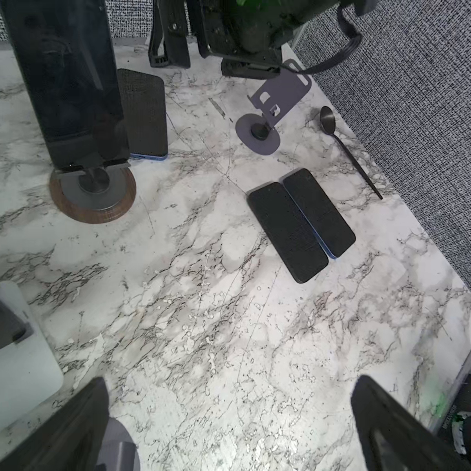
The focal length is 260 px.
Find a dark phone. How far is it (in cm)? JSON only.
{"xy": [282, 219], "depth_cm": 39.9}
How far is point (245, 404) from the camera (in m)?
0.291
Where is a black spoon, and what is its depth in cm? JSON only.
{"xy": [326, 115], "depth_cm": 53.0}
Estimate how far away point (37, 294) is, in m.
0.262
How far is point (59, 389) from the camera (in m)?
0.240
